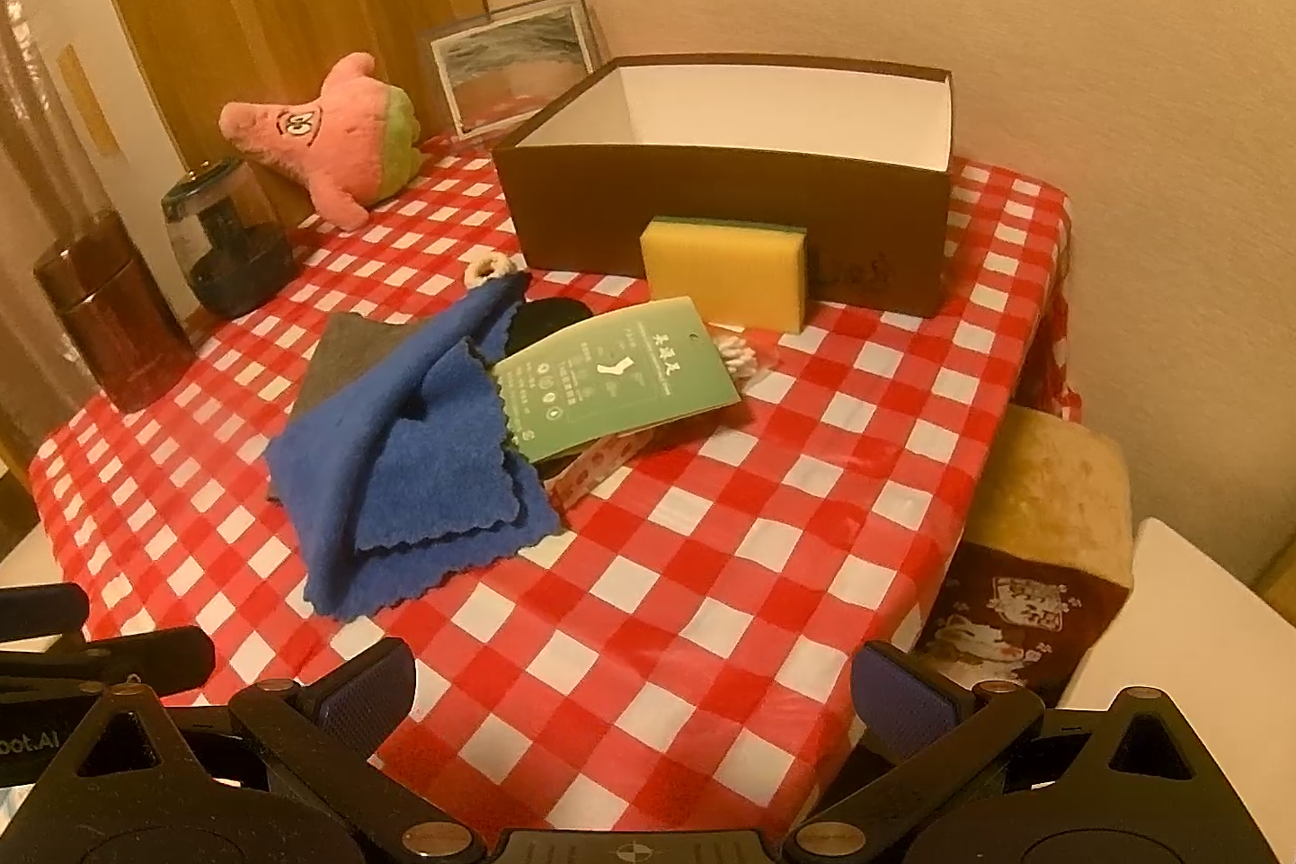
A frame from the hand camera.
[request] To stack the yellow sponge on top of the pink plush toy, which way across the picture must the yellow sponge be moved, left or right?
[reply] Left.
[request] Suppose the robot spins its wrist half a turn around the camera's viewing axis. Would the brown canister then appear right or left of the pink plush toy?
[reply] Right.
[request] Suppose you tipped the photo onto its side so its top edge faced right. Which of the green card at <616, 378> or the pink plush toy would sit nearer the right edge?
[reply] The pink plush toy.
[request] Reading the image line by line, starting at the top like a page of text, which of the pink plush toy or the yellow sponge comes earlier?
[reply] The pink plush toy.
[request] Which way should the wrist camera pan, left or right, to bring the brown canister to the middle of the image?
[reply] Left.
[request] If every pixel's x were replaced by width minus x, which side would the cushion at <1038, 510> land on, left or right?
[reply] Left.
